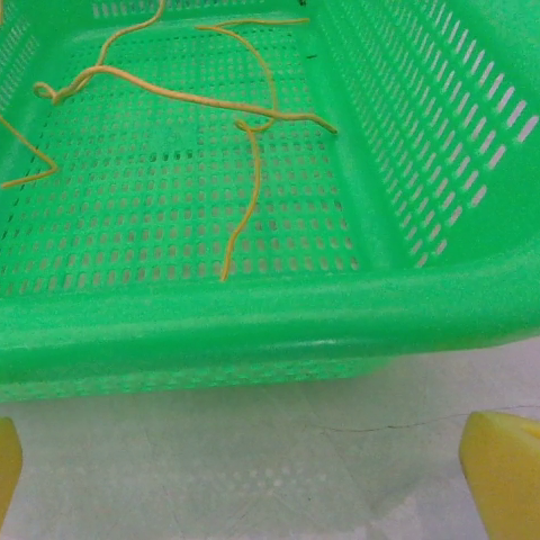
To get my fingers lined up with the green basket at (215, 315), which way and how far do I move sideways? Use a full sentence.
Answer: The left/right gap between the gripper fingers and the green basket at (215, 315) measures 0.4 cm left.
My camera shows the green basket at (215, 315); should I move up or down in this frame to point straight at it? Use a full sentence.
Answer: To face the green basket at (215, 315) head-on, the arm should shift in its camera frame up.
